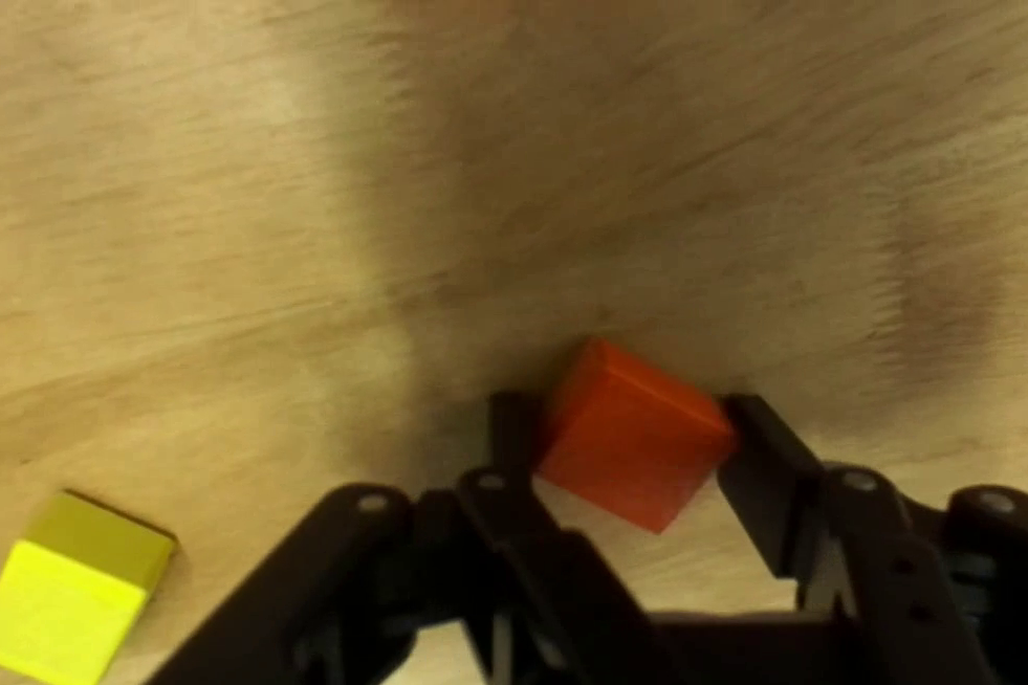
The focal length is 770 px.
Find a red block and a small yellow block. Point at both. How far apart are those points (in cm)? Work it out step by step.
Red block: pixel (640, 441), depth: about 14.3 cm
Small yellow block: pixel (86, 564), depth: about 15.9 cm
Difference across the image: about 11.5 cm
Depth difference = 15.9 - 14.3 = 1.6 cm
Distance = sqrt(difference across the image^2 + depth difference^2) = sqrt(11.5^2 + 1.6^2) = 11.6 cm
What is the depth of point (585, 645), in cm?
8.1
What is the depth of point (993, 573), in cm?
11.3
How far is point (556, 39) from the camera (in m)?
0.132
